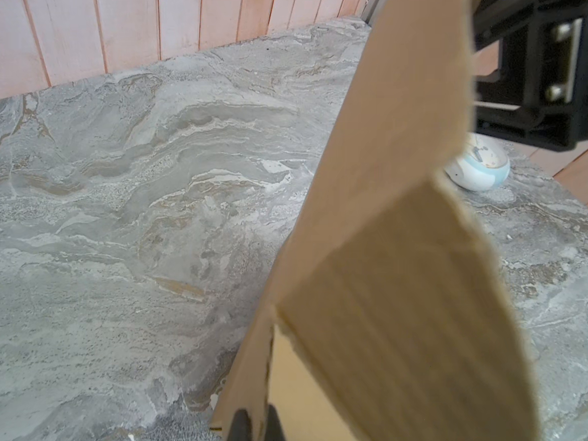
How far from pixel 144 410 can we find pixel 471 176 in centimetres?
46.7

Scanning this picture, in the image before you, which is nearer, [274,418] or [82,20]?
[274,418]

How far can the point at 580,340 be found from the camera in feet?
1.409

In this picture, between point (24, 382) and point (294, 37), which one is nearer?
point (24, 382)

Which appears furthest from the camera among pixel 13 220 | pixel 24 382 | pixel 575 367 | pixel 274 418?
pixel 575 367

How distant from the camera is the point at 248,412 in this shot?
8.7cm

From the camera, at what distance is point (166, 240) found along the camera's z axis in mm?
316

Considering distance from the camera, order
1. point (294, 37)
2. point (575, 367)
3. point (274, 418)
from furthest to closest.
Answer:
1. point (294, 37)
2. point (575, 367)
3. point (274, 418)

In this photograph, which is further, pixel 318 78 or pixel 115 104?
pixel 318 78

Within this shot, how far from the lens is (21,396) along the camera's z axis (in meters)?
0.215

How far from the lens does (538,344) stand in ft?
1.325

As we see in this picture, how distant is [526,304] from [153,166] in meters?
0.454

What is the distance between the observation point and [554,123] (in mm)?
163

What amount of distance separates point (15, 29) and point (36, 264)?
0.758 ft

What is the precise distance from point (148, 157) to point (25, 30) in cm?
17.0

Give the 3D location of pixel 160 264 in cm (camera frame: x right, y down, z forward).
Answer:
(-12.6, 3.9, 30.2)

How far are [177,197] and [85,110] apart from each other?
151mm

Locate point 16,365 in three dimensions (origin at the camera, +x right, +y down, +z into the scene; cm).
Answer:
(-20.4, 9.9, 22.4)

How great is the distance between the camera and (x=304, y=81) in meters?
0.534

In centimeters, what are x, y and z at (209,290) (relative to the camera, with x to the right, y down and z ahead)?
(-8.0, 6.1, 30.5)

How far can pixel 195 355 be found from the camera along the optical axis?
0.889 ft

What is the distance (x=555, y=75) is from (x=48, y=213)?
36.3 centimetres

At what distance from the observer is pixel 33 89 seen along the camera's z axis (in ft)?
1.193
